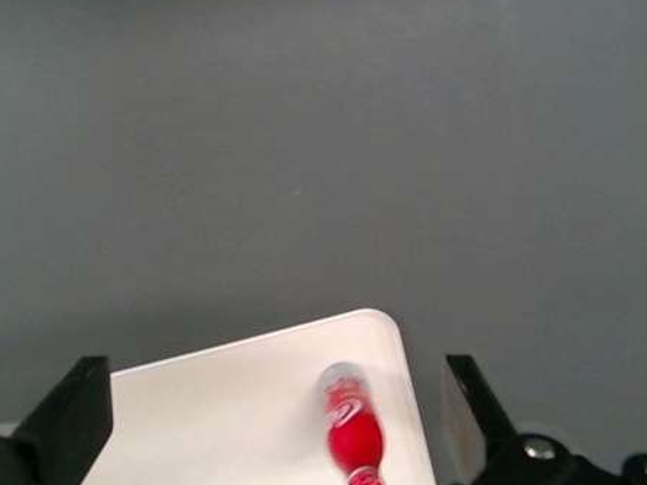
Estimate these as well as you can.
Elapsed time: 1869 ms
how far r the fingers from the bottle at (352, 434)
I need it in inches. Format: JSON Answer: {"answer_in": 14.5}
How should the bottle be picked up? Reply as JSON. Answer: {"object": "bottle", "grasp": "around the middle of the body", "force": "gentle but firm", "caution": "it may roll"}
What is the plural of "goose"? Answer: Geese
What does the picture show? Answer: A red bottle with a white logo lies on a white tray on a plain grey surface, with dark gripper fingers at either side.
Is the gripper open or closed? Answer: The gripper is open.
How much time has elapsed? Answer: 1869 ms
